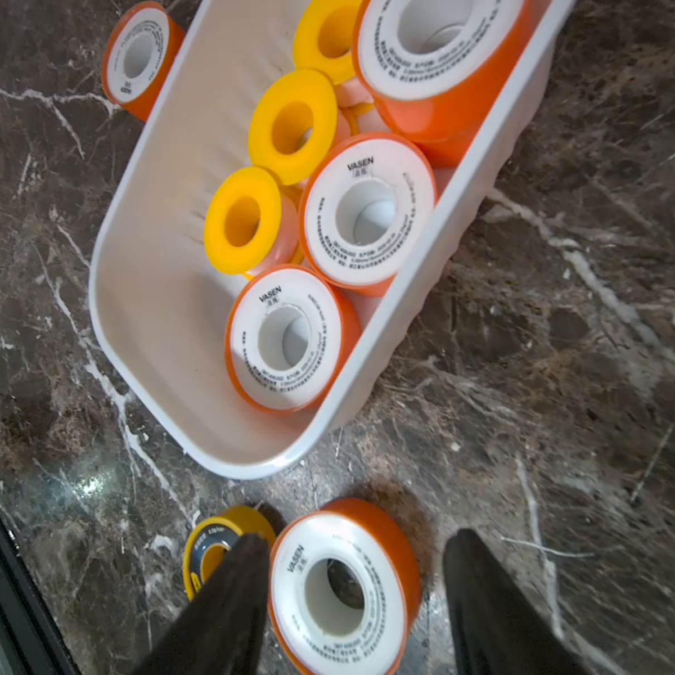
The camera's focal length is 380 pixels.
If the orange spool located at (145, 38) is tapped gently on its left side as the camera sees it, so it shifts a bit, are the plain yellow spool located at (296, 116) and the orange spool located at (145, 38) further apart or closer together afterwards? closer together
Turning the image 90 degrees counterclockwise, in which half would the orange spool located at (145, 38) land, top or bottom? bottom
